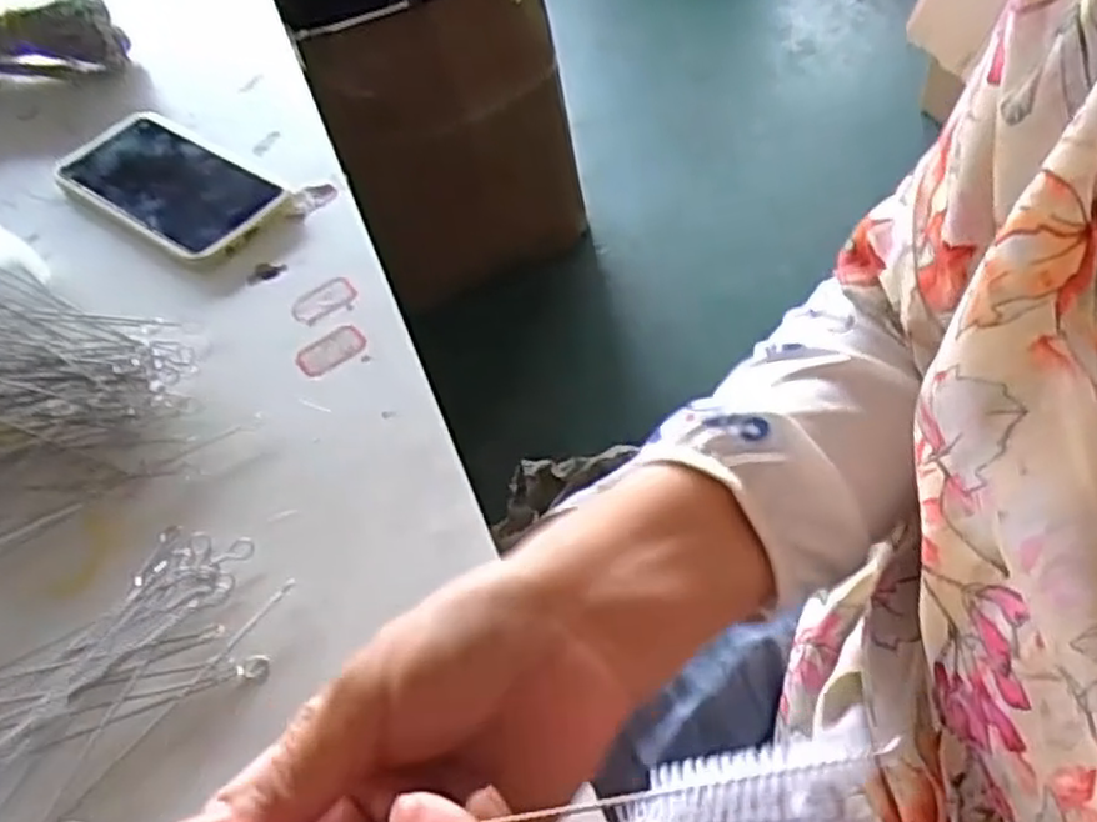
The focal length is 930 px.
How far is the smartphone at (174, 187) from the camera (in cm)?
59.3
